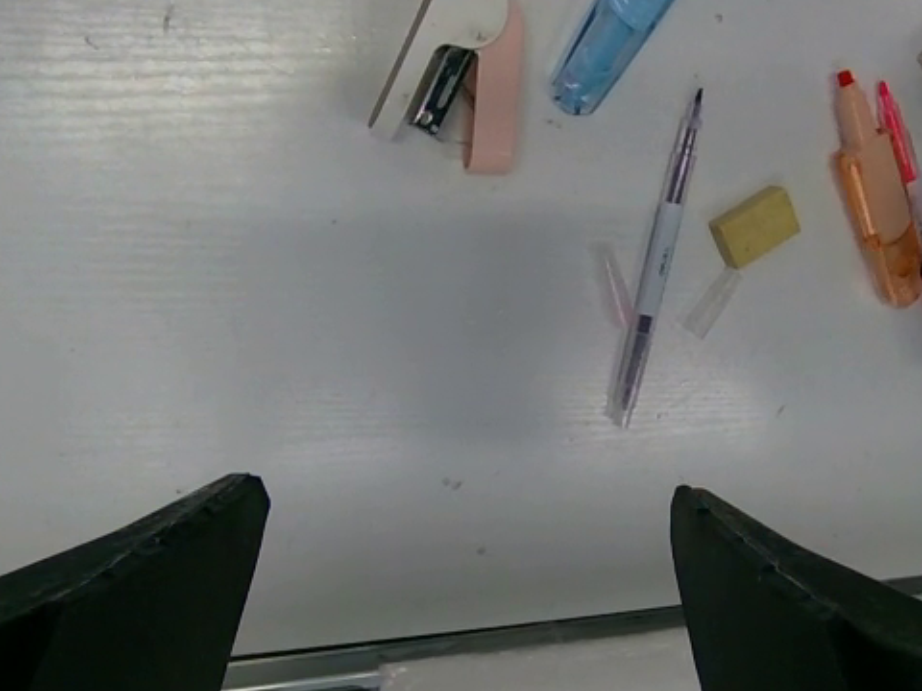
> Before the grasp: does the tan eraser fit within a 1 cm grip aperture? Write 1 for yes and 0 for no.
0
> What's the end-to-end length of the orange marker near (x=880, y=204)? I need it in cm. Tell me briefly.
The physical length of the orange marker near (x=880, y=204) comes to roughly 11.0 cm.
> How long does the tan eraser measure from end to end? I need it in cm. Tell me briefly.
The actual length of the tan eraser is close to 3.5 cm.
